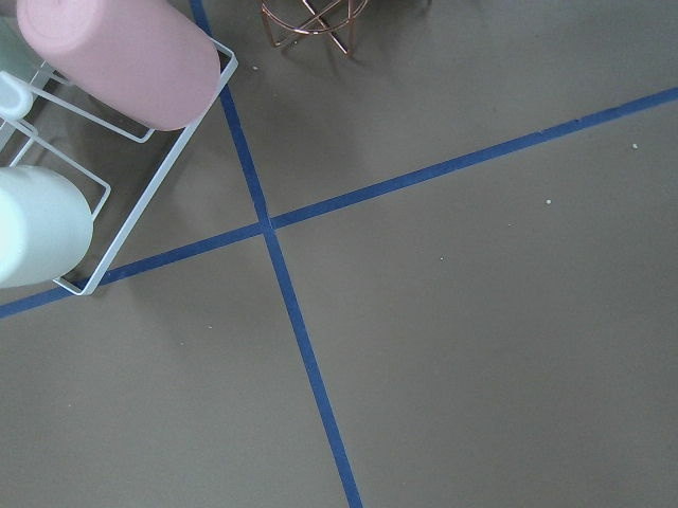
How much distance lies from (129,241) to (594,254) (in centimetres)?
37.2

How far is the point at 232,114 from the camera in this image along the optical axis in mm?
402

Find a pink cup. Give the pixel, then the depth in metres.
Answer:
[117, 57], 0.257 metres

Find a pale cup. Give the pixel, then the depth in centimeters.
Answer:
(36, 229), 27.1 centimeters

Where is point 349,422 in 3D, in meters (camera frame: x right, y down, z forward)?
(0.007, 0.130, 0.386)

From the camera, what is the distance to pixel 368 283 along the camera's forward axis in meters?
0.392

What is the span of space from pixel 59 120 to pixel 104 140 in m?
0.041

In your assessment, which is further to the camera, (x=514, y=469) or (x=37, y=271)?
(x=514, y=469)

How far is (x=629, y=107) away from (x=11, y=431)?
1.835 ft

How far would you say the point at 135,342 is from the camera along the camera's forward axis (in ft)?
1.285

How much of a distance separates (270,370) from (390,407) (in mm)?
98

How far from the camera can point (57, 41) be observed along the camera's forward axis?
239 mm

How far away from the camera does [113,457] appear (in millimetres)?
386

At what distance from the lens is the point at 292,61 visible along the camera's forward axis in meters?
0.403

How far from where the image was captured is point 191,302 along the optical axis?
1.289 ft

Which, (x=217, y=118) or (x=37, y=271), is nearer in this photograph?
(x=37, y=271)

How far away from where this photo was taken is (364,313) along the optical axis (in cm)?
39.1

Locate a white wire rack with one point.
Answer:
(159, 169)

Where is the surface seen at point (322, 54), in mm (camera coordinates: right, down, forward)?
(-14, -166, 403)
